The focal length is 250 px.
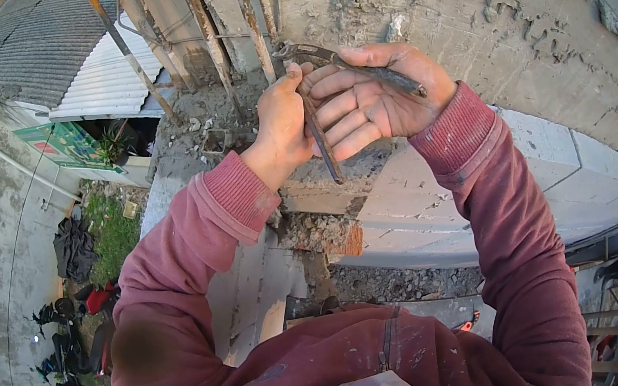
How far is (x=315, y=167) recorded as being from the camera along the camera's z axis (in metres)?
0.397

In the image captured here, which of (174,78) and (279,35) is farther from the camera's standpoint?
(174,78)

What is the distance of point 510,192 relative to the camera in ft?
0.555

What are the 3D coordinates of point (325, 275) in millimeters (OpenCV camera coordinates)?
(38, 183, 537)

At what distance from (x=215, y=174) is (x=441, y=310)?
149.3 cm

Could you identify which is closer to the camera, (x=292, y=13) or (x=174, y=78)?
(x=292, y=13)

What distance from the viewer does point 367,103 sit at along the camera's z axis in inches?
8.47

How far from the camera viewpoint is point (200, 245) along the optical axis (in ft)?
0.713

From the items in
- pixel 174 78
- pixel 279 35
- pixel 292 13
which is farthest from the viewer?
pixel 174 78

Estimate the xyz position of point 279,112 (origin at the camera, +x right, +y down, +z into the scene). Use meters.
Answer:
(-0.026, -0.072, 0.217)

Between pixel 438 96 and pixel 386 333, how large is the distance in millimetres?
263

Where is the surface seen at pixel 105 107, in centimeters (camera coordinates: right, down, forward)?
(-160.4, -65.5, 141.5)

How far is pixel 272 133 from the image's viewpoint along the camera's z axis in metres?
0.219

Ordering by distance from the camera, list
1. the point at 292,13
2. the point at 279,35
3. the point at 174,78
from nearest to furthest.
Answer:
1. the point at 292,13
2. the point at 279,35
3. the point at 174,78

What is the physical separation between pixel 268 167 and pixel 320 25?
0.665ft

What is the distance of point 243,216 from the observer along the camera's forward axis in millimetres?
229

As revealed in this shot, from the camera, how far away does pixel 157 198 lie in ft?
1.058

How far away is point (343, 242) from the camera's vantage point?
64.0cm

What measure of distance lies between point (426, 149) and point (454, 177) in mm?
36

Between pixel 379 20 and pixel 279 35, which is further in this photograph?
pixel 279 35

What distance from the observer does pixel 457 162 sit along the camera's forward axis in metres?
0.183

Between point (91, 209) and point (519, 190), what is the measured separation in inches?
208.65

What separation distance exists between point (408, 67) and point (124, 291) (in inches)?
13.09
